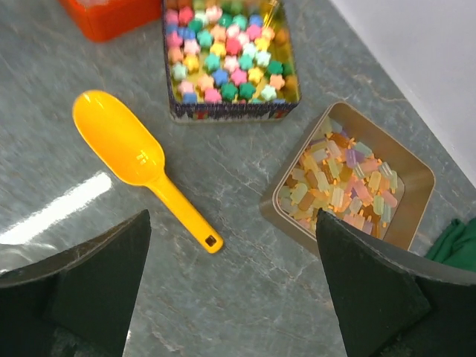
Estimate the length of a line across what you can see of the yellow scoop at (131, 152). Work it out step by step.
Physical size ≈ 23.3 cm
Edges: (79, 95), (220, 248)
Apparent size = √((220 − 79)² + (248 − 95)²) = 208 px
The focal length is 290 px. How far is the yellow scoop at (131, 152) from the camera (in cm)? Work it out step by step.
Depth = focal length × physical size / apparent size = 290 × 23.3 / 208 = 32.5 cm
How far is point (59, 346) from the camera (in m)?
0.072
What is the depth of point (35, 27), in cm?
37.4
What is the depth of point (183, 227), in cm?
36.1
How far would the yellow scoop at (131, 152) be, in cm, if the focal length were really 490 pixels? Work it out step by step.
Depth = focal length × physical size / apparent size = 490 × 23.3 / 208 = 54.9 cm
